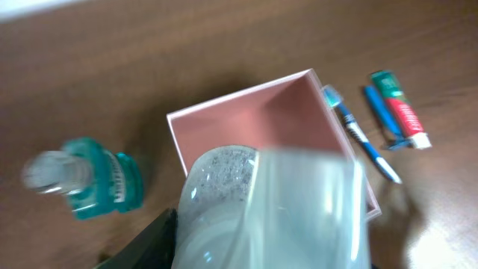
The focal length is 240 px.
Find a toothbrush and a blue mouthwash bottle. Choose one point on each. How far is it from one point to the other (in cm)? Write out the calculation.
Toothbrush: at (332, 96), depth: about 40.3 cm
Blue mouthwash bottle: at (80, 172), depth: about 21.1 cm
Difference across the image: about 30.9 cm
Depth difference = 40.3 - 21.1 = 19.2 cm
Straight-line distance = sqrt(difference across the image^2 + depth difference^2) = sqrt(30.9^2 + 19.2^2) = 36.4 cm
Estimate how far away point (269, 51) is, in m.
0.428
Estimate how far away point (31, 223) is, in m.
0.327
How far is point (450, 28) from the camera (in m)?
0.477
